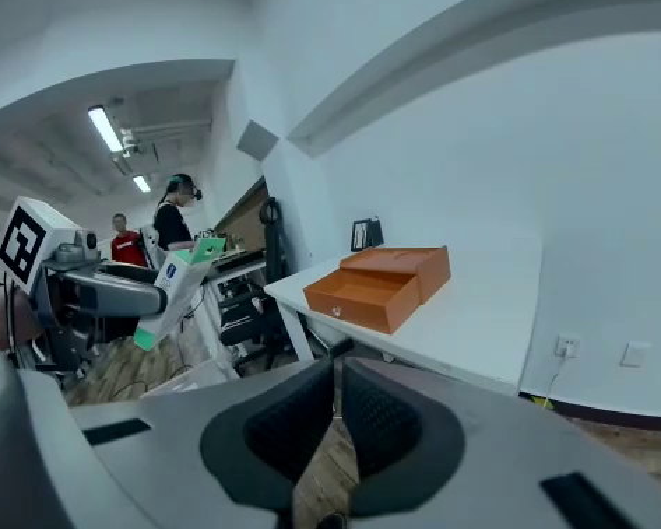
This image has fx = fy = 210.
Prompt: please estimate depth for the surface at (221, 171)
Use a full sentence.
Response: Looking through the camera, the surface at (221, 171) is about 3.11 meters away.

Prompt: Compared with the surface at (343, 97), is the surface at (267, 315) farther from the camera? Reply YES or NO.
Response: YES.

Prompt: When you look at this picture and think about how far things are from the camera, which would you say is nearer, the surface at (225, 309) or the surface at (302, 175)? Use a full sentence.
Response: Between the surface at (302, 175) and the surface at (225, 309), the nearer to the camera turns out to be the surface at (302, 175).

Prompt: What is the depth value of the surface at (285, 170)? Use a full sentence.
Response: The surface at (285, 170) lies at roughly 1.37 meters from the camera.

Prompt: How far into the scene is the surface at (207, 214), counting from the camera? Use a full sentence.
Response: The depth of the surface at (207, 214) is 5.14 meters.

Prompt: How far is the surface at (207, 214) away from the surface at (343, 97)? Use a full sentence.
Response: distance from the surface at (207, 214) to the surface at (343, 97) is roughly 5.40 meters

